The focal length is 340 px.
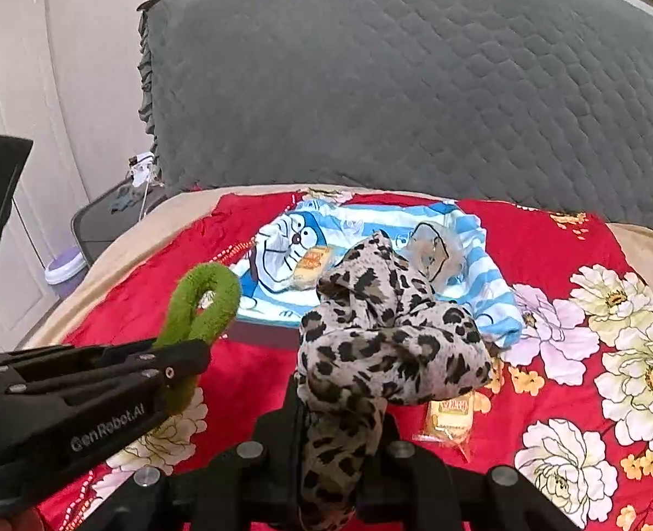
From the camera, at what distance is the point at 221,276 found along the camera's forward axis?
0.195 meters

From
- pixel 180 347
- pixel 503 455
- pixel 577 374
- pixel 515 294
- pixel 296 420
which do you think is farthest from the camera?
pixel 515 294

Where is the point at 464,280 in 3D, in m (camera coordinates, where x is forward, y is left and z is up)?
(0.405, -0.176, -0.016)

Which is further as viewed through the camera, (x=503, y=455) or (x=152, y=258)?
(x=152, y=258)

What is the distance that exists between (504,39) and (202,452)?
847mm

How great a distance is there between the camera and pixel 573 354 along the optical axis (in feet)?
0.931

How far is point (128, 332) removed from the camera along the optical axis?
15.56 inches

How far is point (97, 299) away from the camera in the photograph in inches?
18.30

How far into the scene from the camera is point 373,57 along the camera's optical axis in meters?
0.611

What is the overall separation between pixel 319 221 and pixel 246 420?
329 millimetres

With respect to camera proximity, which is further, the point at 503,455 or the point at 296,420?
the point at 503,455

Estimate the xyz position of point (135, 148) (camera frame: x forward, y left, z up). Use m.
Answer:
(1.197, 0.800, 0.515)

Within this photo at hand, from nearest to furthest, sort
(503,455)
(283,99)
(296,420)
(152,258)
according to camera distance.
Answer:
(296,420)
(503,455)
(152,258)
(283,99)

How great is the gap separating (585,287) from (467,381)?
407 millimetres

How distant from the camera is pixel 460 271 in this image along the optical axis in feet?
1.257

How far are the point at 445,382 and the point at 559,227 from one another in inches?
21.57

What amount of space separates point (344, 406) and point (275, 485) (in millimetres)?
28

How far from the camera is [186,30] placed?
2.166 feet

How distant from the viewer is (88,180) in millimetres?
1326

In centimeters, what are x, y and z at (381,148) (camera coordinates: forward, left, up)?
(69.9, -11.8, 25.7)

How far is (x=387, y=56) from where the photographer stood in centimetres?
60.3

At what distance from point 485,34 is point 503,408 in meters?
0.689

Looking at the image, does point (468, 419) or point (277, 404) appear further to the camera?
point (277, 404)
